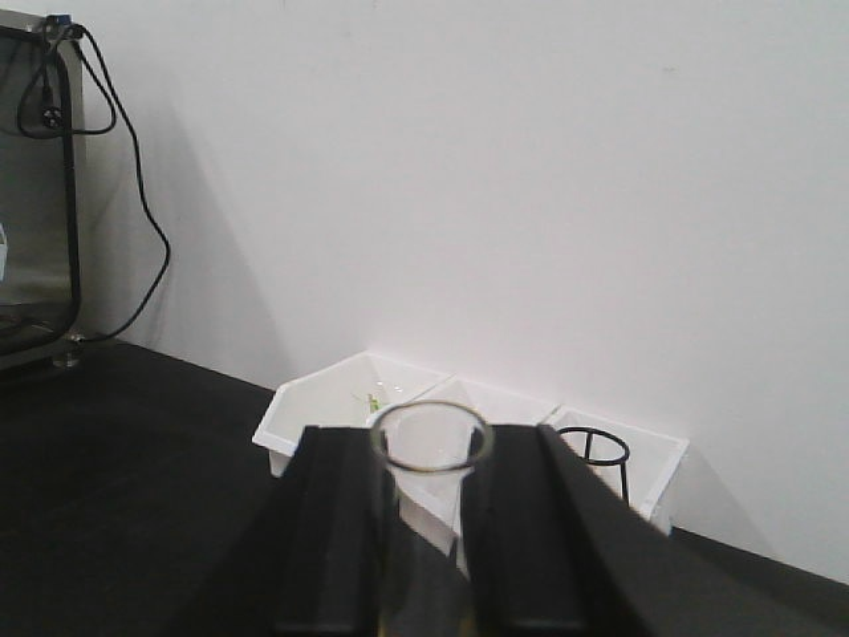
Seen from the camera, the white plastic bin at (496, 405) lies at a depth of 897 millimeters.
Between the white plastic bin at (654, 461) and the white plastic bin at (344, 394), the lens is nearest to the white plastic bin at (654, 461).
